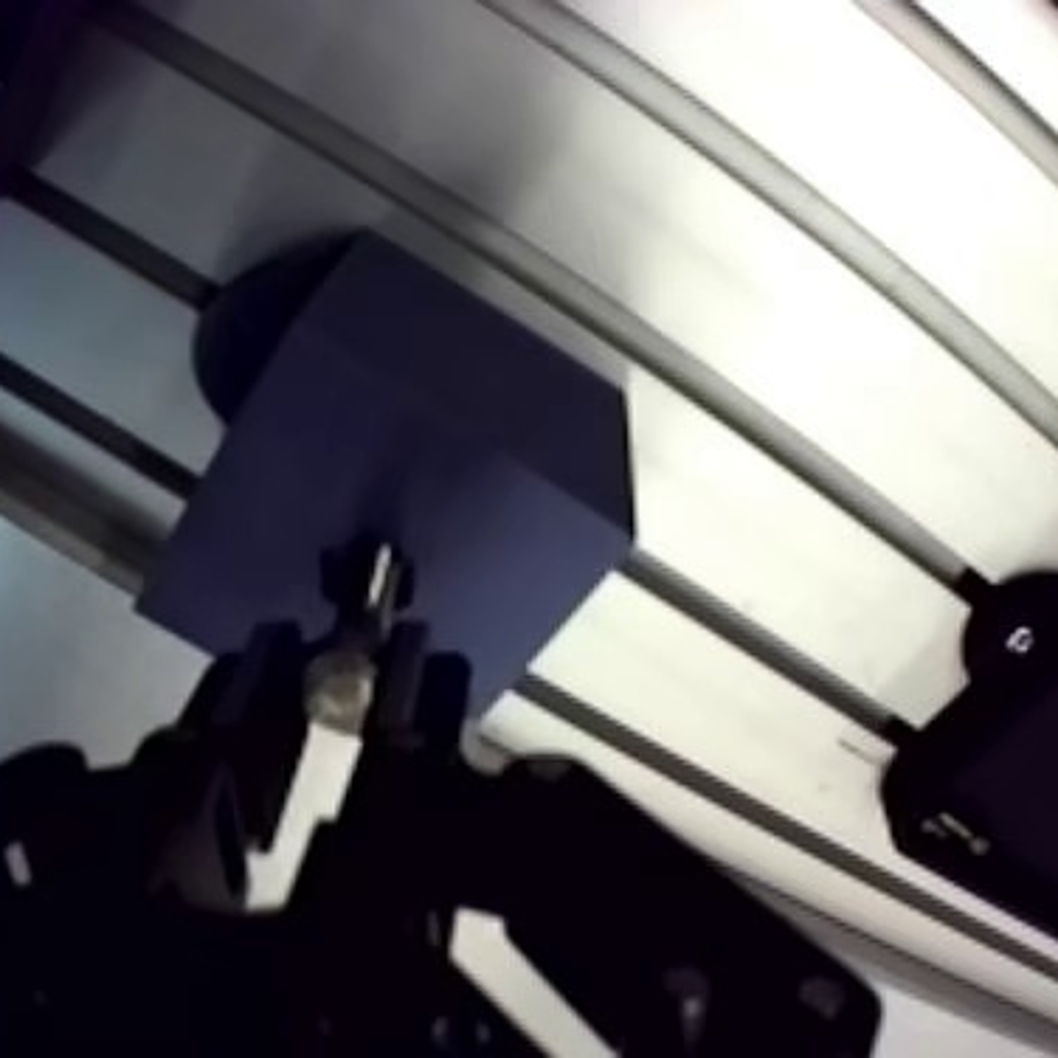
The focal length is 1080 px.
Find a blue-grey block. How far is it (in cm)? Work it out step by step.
Position in the image: (426, 434)
Edge pixels: (228, 429), (632, 518)
Apparent size = √((632 - 228)² + (518 - 429)²) = 414 px
Real size ≈ 7.7 cm
Distance = focal length · real size / apparent size = 1080 · 7.7 / 414 = 20.1 cm
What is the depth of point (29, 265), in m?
0.24
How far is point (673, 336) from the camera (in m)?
0.25
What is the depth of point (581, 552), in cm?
20.1
